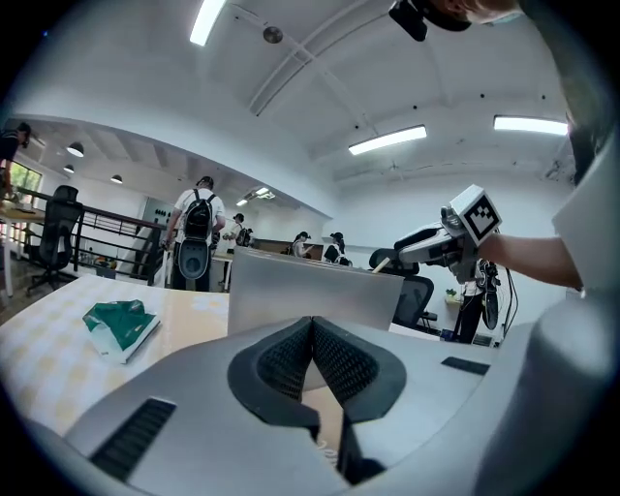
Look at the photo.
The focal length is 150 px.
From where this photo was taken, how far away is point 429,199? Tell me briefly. 254 centimetres or so.
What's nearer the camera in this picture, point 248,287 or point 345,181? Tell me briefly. Point 248,287 is the nearer one.
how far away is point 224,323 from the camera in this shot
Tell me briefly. Close to 40 centimetres.
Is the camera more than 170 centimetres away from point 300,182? Yep.
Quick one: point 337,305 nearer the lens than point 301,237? Yep.
